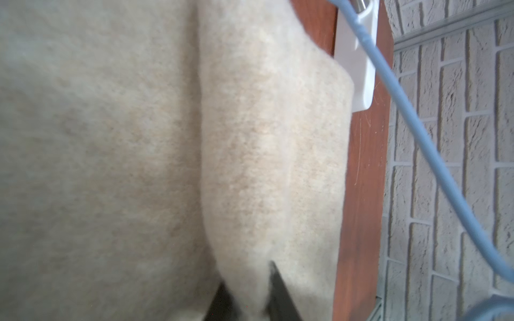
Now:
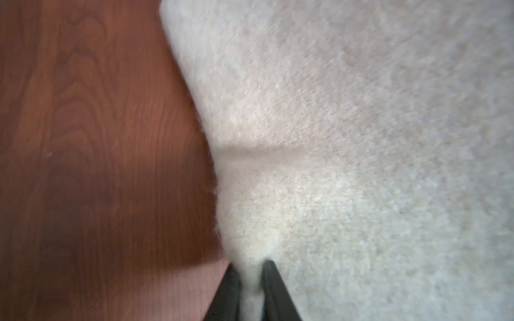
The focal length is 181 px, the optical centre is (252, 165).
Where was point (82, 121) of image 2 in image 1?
out of view
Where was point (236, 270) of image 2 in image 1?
on the gripper
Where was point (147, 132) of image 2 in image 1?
out of view
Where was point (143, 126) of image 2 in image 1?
out of view
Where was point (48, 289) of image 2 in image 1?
out of view
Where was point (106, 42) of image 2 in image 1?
out of view
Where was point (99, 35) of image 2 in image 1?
out of view
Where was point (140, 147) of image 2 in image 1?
out of view
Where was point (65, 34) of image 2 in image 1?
out of view
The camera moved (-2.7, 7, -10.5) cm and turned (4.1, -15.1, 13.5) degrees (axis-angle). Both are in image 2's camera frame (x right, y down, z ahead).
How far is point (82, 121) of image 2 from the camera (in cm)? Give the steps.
Same point in image 1: out of view, so can't triangulate
Depth ≈ 13.5 cm
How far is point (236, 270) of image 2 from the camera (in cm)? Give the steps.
Same point in image 1: it moves with the camera, so can't triangulate
Depth ≈ 8.3 cm
